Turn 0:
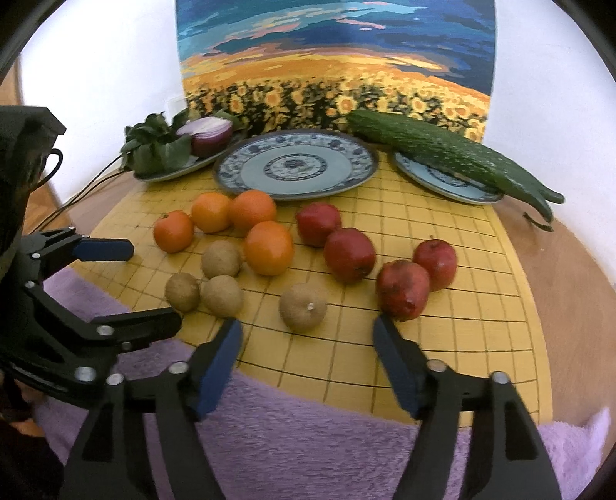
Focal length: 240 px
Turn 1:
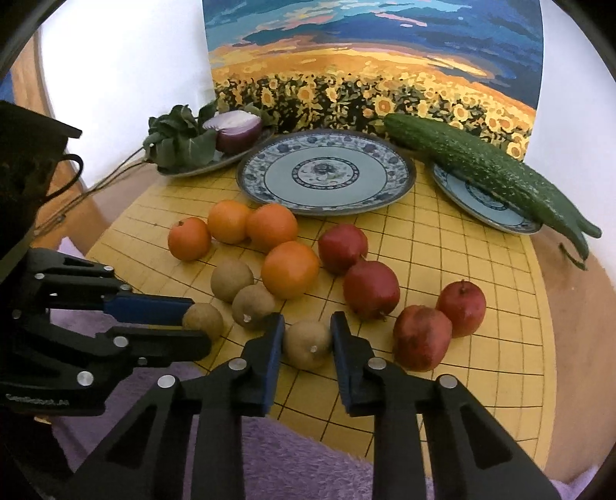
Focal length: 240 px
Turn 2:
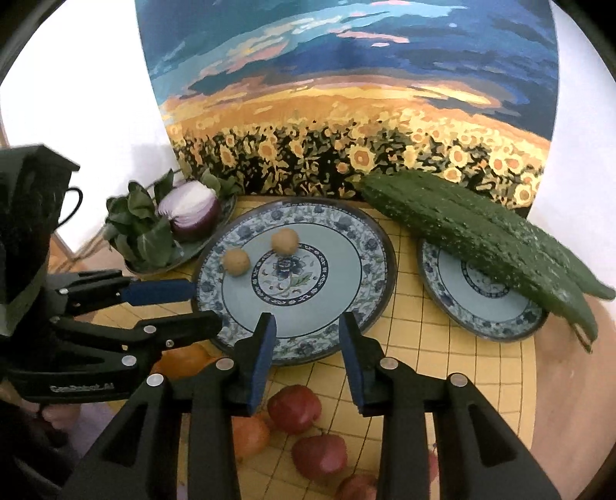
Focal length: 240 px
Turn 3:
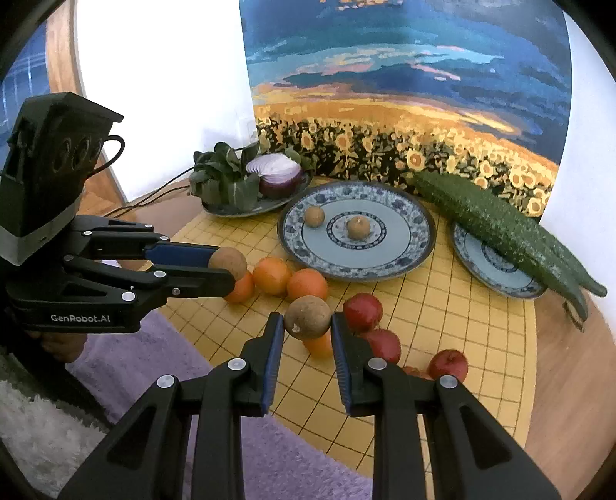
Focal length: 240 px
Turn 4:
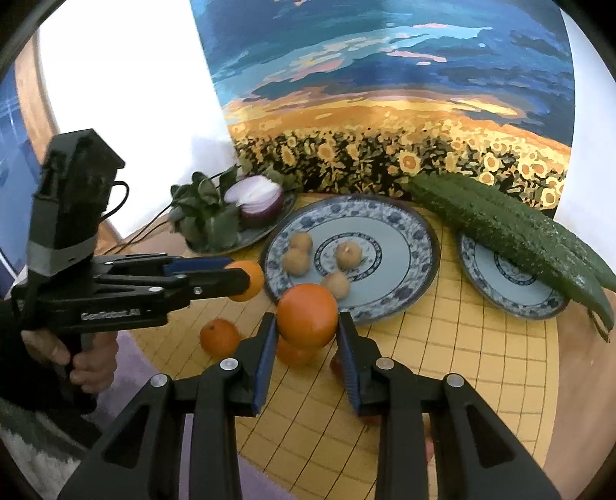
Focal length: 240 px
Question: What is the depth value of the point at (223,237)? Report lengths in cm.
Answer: 26

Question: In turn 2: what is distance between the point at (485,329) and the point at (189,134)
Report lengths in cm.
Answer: 39

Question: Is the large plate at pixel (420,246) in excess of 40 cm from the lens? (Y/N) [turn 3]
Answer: N

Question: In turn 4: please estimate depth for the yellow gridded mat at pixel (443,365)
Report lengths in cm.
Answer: 14

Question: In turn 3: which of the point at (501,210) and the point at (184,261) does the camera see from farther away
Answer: point at (501,210)

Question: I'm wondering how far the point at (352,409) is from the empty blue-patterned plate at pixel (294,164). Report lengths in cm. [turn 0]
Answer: 24

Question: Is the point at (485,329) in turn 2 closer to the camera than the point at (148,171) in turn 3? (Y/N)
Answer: Y

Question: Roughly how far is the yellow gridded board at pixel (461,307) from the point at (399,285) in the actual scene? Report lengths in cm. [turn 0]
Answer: 6

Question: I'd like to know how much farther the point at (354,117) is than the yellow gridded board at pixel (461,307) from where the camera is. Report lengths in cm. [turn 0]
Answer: 12

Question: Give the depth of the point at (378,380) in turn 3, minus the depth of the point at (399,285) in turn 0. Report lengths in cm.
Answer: -4

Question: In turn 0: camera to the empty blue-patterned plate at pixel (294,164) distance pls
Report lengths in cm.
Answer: 25

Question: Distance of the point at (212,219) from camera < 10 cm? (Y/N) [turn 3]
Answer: N

